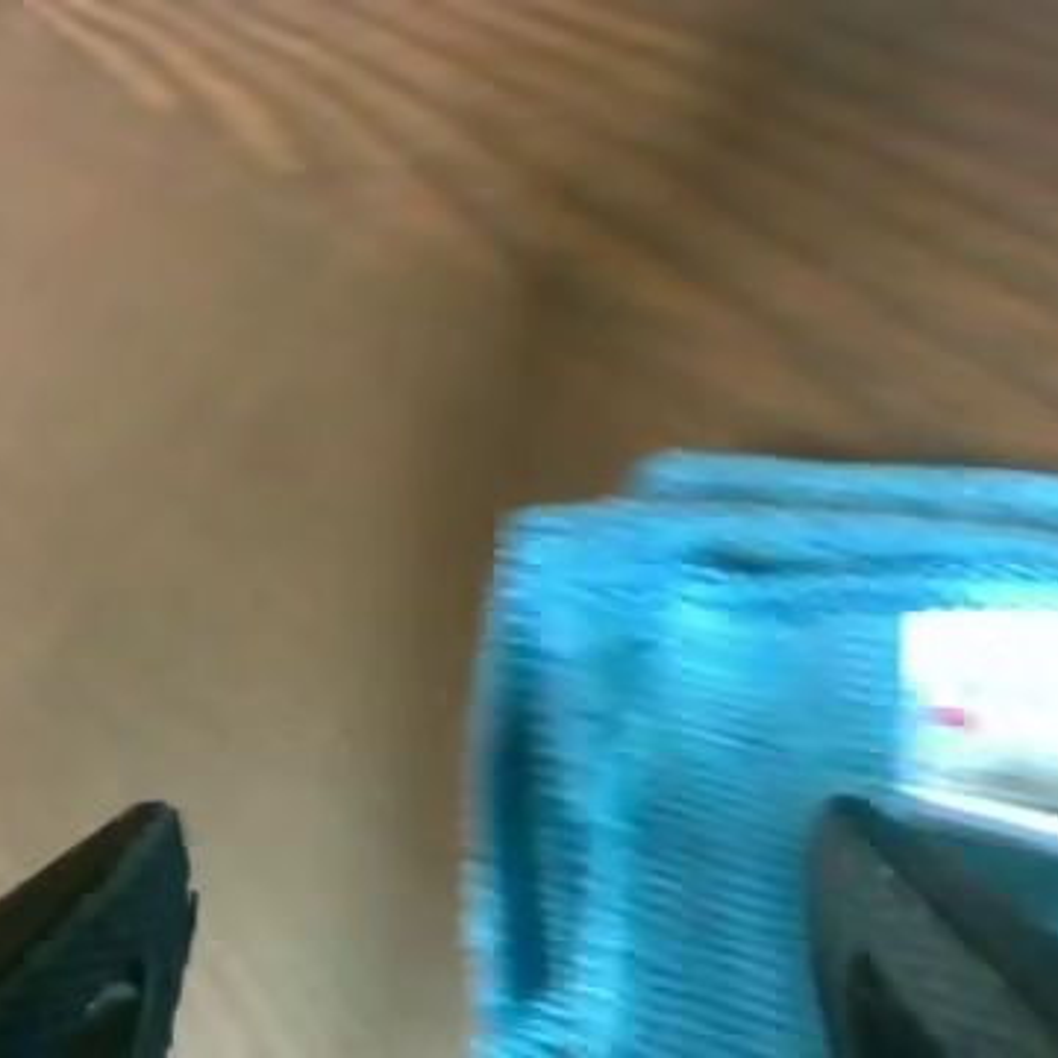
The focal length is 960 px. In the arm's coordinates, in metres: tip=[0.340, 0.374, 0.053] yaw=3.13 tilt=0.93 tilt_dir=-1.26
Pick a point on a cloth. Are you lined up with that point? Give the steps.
Cloth: pixel (965, 794)
Where the gripper would land if lowered straight down: (562, 891)
Error right in the image ~ 0.045 m
Error up in the image ~ 0.008 m
Image right, in the arm's axes = (cos(yaw), sin(yaw)) = (cos(3.13), sin(3.13)) = (-1.000, 0.012)
Image up, in the arm's axes = (-sin(yaw), cos(yaw)) = (-0.012, -1.000)
Move = error right * image right + error up * image up = 0.045 * (-1.000, 0.012) + 0.008 * (-0.012, -1.000) = (-0.045, -0.007) m
Target = tip + move = (0.340, 0.374) + (-0.045, -0.007) = (0.295, 0.367) m
Length of the move = sqrt((-0.045)**2 + (-0.007)**2) = 0.046 m
Lined up (within 0.02 m)? 0.046 >= 0.02, so no
